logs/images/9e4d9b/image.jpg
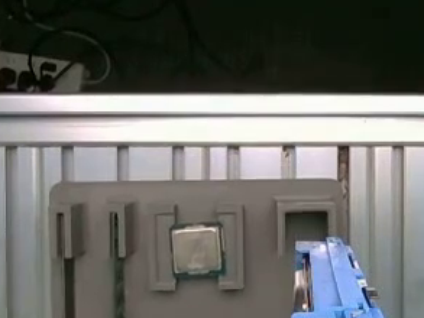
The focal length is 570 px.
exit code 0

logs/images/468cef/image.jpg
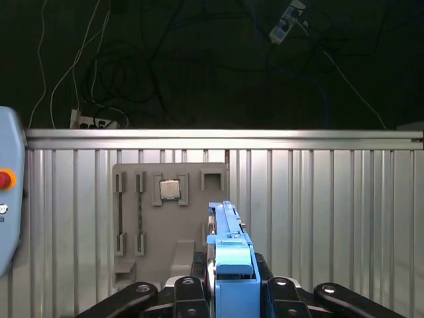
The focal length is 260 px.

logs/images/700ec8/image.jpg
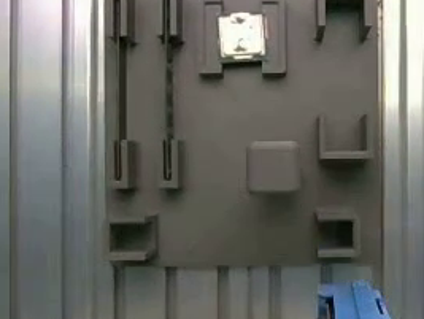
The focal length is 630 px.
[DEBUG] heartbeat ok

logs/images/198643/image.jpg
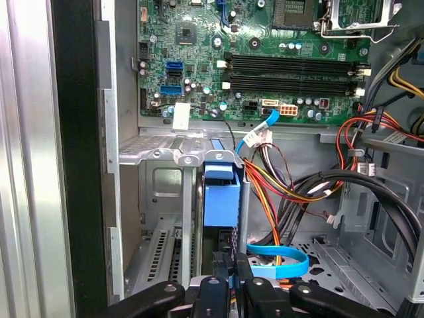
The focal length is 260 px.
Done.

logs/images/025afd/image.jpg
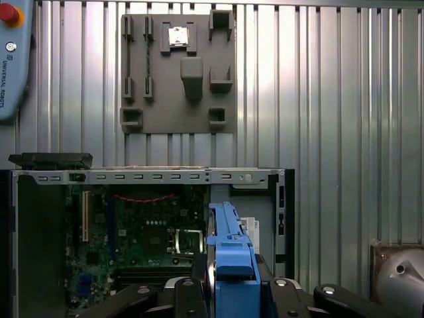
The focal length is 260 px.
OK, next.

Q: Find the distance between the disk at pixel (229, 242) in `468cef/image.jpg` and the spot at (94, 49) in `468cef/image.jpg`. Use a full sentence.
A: The Euclidean distance from the disk at pixel (229, 242) in `468cef/image.jpg` to the spot at (94, 49) in `468cef/image.jpg` measures 145 cm.
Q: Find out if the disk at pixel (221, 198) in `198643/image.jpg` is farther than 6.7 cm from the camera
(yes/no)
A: yes
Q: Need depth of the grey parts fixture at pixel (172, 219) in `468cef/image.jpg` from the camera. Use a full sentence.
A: The grey parts fixture at pixel (172, 219) in `468cef/image.jpg` is at a depth of 48 cm.
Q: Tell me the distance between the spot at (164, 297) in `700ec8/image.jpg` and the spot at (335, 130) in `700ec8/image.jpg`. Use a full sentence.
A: Going straight from the spot at (164, 297) in `700ec8/image.jpg` to the spot at (335, 130) in `700ec8/image.jpg` covers 18 cm.
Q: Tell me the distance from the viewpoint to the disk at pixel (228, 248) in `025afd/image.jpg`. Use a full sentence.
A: The range from the camera to the disk at pixel (228, 248) in `025afd/image.jpg` is 13 cm.
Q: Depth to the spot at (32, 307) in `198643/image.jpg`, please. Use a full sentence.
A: The camera sees the spot at (32, 307) in `198643/image.jpg` at a depth of 35 cm.
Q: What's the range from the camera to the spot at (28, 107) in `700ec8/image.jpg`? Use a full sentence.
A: Measured from the camera, the spot at (28, 107) in `700ec8/image.jpg` is 52 cm away.
